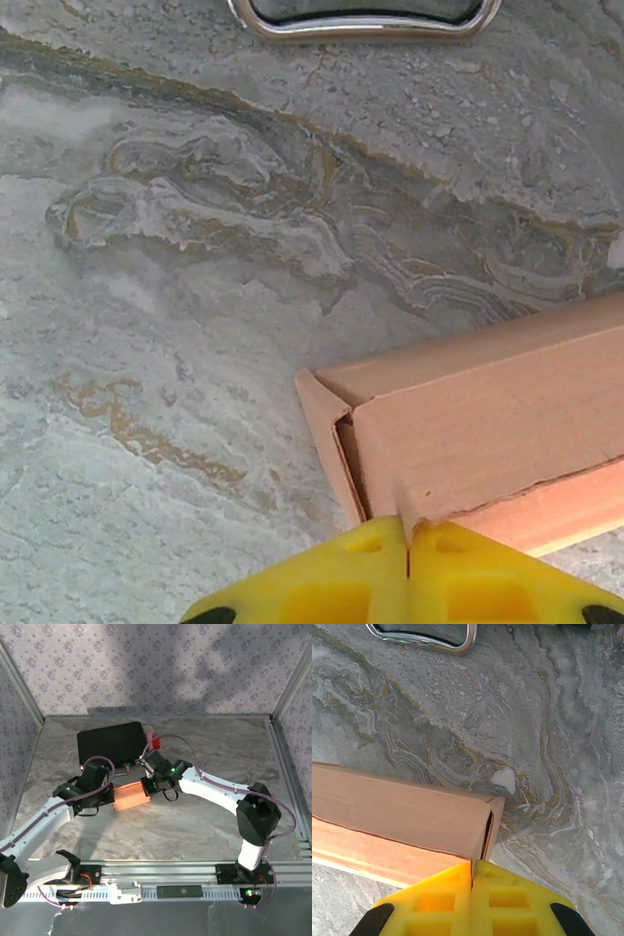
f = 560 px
The along-axis distance from the fingertips to the paper box at pixel (590, 399) works out to thirty-one millimetres.
Centering the claw on the paper box at pixel (590, 399) means moving it thirty-nine millimetres right and eleven millimetres up.
